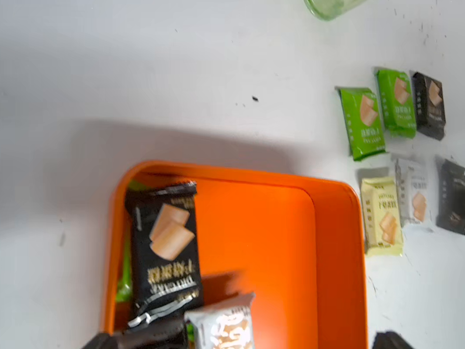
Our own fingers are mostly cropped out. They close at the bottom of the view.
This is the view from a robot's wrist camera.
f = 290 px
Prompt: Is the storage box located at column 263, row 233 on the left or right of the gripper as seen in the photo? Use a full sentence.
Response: To line up with the storage box located at column 263, row 233, the gripper must shift right.

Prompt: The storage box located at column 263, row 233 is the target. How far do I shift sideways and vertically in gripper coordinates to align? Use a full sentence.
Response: Aligning the claw with the storage box located at column 263, row 233 in the gripper's frame takes 13 millimeters to the right and 71 millimeters down.

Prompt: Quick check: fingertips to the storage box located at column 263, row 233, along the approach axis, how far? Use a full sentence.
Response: The axial distance from the jaws to the storage box located at column 263, row 233 is 148 millimeters.

